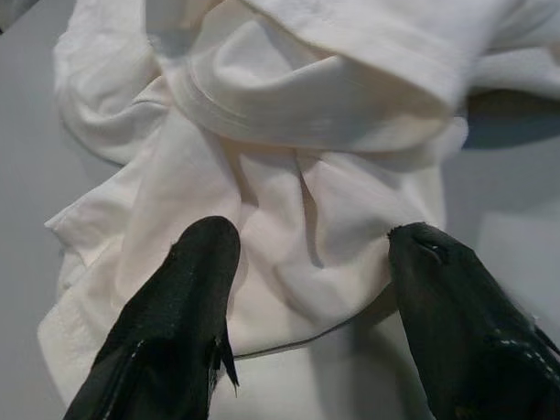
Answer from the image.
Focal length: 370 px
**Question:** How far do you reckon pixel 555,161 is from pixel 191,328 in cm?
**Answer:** 11.1

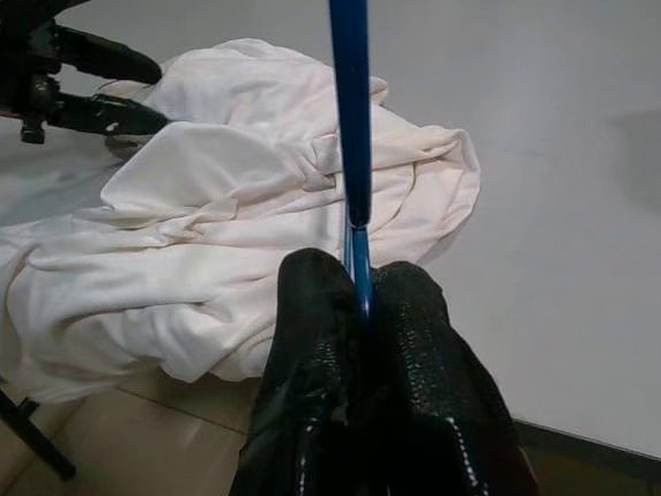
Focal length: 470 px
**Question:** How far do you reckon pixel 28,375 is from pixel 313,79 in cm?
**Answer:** 26.0

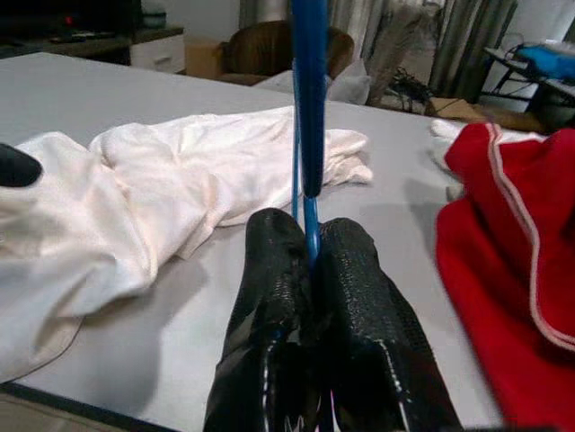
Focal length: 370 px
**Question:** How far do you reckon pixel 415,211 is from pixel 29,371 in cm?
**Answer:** 37.9

